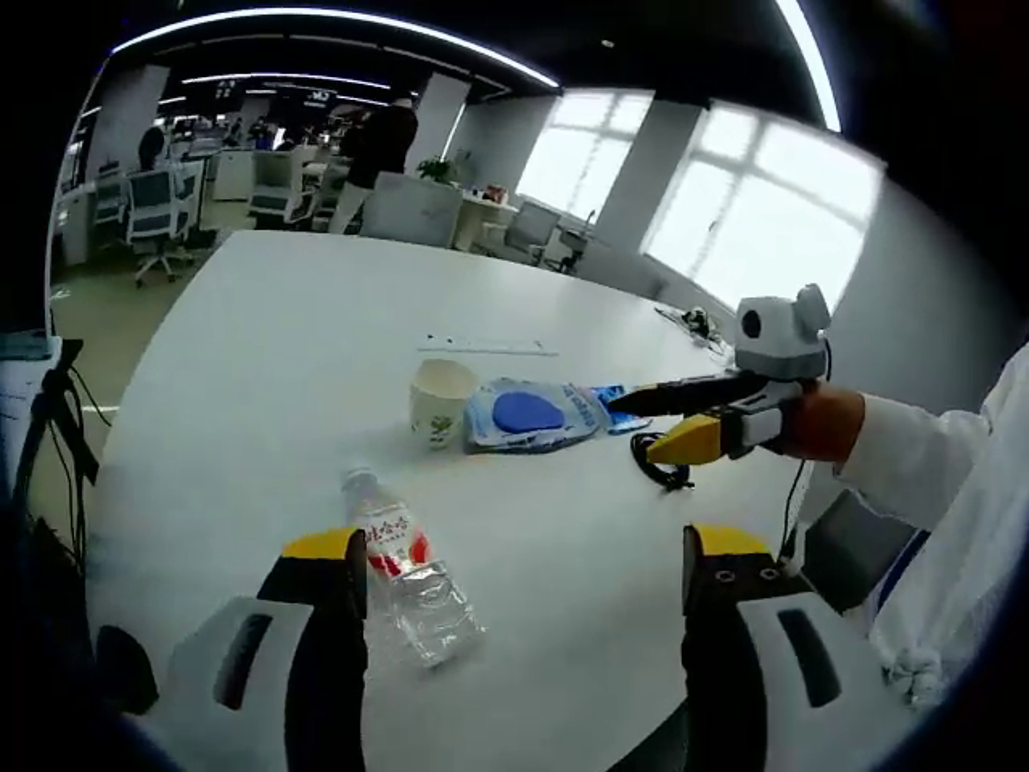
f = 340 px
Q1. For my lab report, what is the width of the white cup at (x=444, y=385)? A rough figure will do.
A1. 5 cm

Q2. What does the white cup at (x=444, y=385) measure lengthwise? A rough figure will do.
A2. 9 cm

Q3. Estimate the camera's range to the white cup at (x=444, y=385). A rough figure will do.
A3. 34 cm

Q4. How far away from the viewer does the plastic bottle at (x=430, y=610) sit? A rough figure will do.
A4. 18 cm

